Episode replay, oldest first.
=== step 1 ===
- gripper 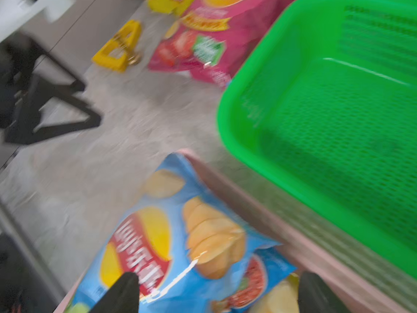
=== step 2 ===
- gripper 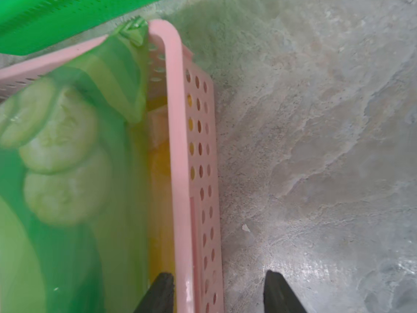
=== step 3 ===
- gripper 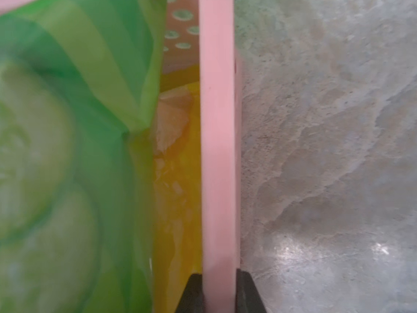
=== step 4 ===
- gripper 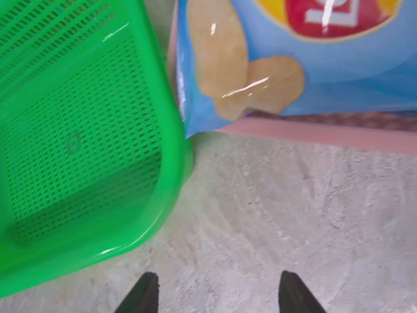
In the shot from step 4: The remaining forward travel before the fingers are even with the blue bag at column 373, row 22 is 4.5 cm.
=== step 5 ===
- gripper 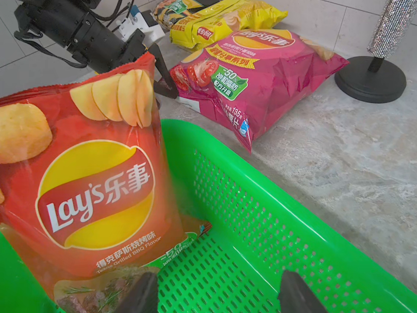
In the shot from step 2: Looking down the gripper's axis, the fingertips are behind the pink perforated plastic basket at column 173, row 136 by 5.1 cm.
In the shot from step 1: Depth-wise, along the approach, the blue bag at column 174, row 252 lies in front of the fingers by 8.4 cm.
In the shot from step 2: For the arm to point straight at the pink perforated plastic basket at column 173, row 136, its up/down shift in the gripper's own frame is 3.3 cm up.
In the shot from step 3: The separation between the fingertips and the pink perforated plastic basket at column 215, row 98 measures 6.6 cm.
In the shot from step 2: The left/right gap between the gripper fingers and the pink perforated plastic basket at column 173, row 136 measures 2.4 cm to the left.
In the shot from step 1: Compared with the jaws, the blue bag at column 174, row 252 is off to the left.
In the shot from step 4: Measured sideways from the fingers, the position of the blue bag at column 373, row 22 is 6.0 cm to the right.
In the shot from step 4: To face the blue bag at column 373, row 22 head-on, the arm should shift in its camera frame up.
